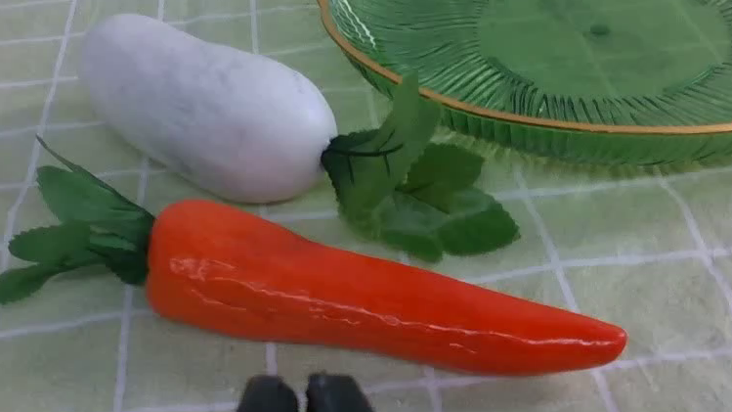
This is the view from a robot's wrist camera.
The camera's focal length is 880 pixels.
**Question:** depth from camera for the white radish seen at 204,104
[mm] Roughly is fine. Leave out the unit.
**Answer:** 298

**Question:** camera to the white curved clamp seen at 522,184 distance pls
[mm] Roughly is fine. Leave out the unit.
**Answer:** not visible

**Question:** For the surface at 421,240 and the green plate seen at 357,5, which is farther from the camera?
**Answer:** green plate seen at 357,5

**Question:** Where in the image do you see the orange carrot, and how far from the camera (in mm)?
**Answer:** 357,300, 258 millimeters

